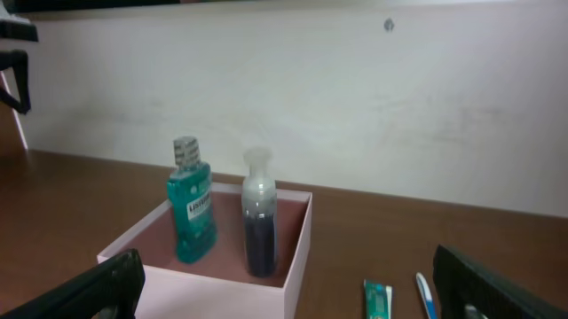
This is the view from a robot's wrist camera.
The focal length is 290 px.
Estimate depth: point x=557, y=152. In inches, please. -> 20.1in
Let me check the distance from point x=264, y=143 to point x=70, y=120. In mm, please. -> 601mm
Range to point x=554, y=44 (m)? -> 0.466m
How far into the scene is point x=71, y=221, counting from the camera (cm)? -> 51.9cm
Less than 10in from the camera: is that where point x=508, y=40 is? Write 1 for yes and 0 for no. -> 0
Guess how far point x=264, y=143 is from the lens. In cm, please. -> 67.6cm
